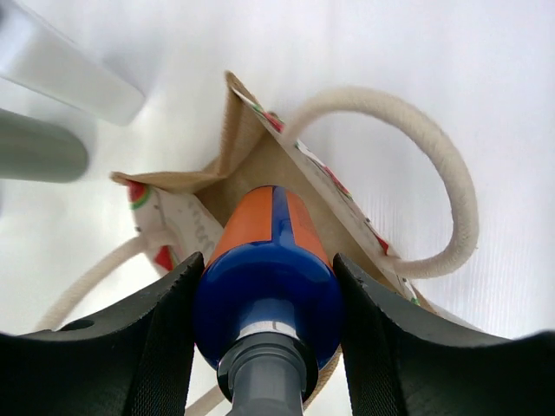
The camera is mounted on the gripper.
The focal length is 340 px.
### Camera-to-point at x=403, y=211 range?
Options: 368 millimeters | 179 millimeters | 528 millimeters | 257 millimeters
368 millimeters

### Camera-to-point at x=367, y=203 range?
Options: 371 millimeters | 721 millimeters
371 millimeters

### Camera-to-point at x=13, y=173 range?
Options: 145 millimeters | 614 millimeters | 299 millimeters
299 millimeters

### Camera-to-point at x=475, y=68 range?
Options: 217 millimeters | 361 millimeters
361 millimeters

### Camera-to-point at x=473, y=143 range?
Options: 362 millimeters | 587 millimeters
362 millimeters

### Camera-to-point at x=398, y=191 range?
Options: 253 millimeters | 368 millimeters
368 millimeters

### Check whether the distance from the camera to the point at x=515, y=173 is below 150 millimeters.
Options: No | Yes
No

